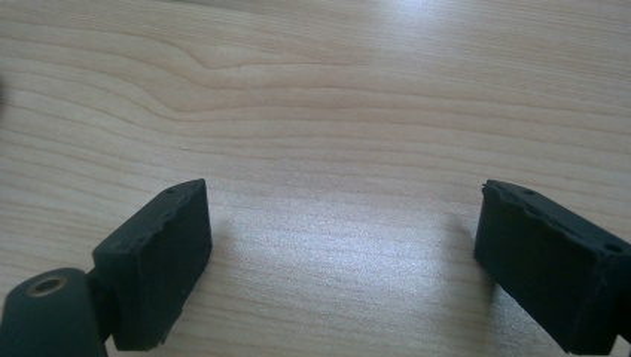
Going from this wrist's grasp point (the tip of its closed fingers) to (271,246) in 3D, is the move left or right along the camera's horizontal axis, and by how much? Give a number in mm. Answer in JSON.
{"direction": "left", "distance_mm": 23}

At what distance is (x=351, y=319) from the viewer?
95mm

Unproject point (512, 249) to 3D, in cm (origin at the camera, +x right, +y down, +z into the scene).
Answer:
(4.7, 1.7, 7.7)

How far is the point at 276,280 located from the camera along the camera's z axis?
10.0cm

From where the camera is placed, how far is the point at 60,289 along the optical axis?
2.12 inches

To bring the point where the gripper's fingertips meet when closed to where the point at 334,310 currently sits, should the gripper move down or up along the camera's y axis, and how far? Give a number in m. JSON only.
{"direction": "down", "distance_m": 0.033}

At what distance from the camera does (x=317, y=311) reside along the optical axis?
0.315ft

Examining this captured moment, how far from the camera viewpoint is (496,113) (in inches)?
5.12

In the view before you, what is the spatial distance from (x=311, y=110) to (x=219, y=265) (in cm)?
6.8

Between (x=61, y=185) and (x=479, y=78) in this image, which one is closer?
(x=61, y=185)

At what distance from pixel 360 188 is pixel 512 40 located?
107 millimetres

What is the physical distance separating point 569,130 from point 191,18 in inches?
6.80

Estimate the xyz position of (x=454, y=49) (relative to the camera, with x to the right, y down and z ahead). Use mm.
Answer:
(63, -58, 146)

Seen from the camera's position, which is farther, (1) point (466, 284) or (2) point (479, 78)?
(2) point (479, 78)

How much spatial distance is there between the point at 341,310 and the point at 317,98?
8.1 cm

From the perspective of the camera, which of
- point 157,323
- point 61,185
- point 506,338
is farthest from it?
point 61,185

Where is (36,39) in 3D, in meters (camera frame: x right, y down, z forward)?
(-0.129, -0.064, 0.149)

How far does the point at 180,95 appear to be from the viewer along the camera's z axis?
0.13 m

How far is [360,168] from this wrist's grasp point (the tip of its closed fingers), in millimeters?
14

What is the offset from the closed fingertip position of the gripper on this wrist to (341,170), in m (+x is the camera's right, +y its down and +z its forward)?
(0.001, -0.009, 0.006)

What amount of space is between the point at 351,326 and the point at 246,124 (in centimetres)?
8.1

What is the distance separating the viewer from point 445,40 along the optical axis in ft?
0.49

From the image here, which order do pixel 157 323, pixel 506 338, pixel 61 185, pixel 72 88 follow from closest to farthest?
pixel 157 323 → pixel 506 338 → pixel 61 185 → pixel 72 88

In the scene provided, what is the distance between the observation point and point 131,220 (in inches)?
2.65

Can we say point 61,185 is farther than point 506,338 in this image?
Yes

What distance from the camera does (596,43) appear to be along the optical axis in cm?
14.8

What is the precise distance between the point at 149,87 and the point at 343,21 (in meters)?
0.09
